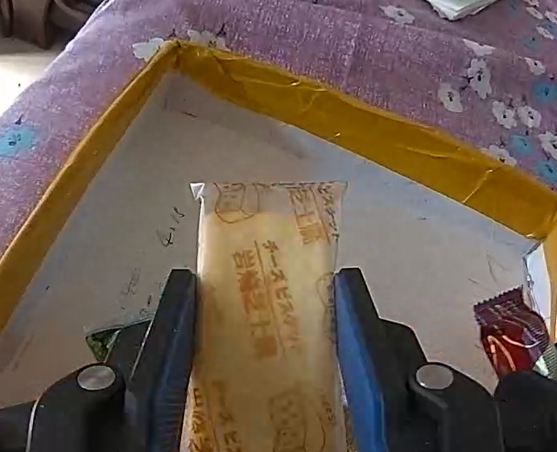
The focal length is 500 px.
(1) Let me know the depth of the pale biscuit packet @ [261, 352]. Measure in m. Tell me briefly.
Solution: 0.114 m from the camera.
(2) How far is the pale biscuit packet @ [261, 352] from the yellow-rimmed box @ [353, 111]? Measure in m. Tell me briefly.
Solution: Roughly 0.144 m.
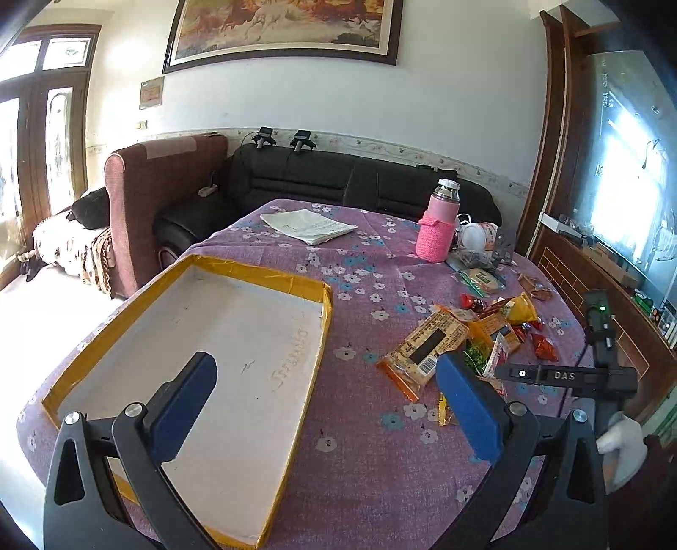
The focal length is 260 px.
(3) Let me know the depth of the black sofa @ [339, 178]. Measure in m. Tell me briefly.
Solution: 1.521 m from the camera.
(4) How far is the paper booklet @ [309, 226] from the maroon armchair @ [157, 203]? Measure in m. Tell me briefly.
Solution: Roughly 1.088 m.
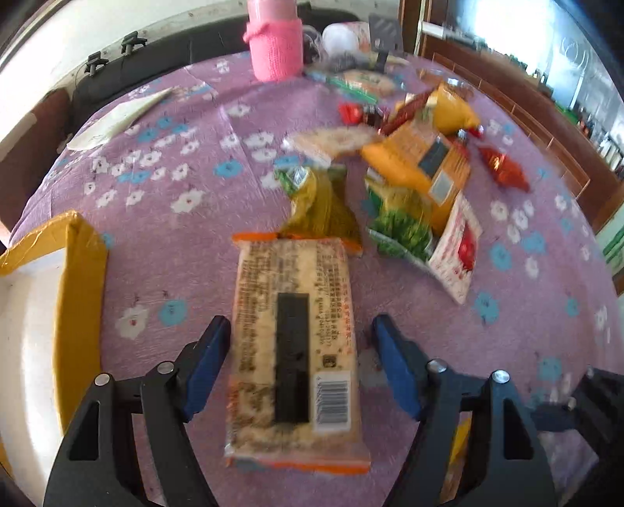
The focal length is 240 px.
(5) Let me know the depth of the orange-edged cracker packet @ [295, 347]. Measure in m. Tell me briefly.
Solution: 0.097 m from the camera.
(6) How far is the orange-edged cracker packet @ [295, 347] from the purple floral tablecloth @ [176, 187]? Measure in m. Tell me briefly.
Solution: Roughly 0.161 m.
